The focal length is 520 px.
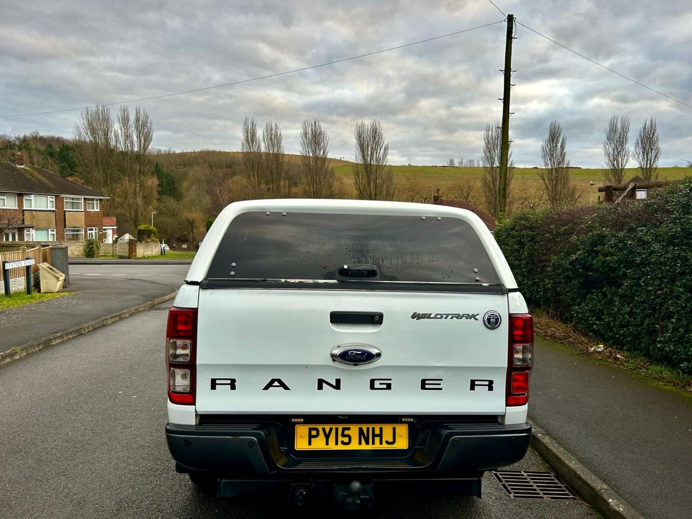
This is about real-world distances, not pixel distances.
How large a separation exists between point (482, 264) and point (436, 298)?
16.4 inches

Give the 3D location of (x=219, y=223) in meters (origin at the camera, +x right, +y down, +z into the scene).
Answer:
(-0.72, -0.20, 2.96)

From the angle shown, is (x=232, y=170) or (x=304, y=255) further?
(x=232, y=170)

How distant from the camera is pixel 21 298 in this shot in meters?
13.4

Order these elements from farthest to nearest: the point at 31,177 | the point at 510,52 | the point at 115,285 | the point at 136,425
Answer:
the point at 31,177, the point at 115,285, the point at 510,52, the point at 136,425

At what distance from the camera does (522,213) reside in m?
10.4

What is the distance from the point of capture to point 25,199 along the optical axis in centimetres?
4597

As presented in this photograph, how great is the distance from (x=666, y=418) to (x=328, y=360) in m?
3.73

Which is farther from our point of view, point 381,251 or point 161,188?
point 161,188

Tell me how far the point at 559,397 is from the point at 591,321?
2.56m

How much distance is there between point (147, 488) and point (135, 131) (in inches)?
2412

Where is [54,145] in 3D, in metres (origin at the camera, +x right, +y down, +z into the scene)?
(-42.28, -16.50, 75.31)

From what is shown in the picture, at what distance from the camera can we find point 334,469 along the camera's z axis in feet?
8.30

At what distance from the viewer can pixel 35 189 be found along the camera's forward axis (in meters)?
46.9

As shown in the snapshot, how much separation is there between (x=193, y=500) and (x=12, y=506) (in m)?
1.11

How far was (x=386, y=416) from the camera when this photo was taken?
2631 mm

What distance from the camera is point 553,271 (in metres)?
8.82

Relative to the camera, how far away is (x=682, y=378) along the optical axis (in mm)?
5602

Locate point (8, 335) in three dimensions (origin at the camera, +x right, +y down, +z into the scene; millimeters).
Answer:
(-5603, 1259, 8617)

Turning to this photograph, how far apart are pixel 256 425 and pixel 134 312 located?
35.0ft

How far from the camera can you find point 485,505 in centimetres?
340

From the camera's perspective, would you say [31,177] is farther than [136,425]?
Yes

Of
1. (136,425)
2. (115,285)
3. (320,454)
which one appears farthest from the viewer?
(115,285)
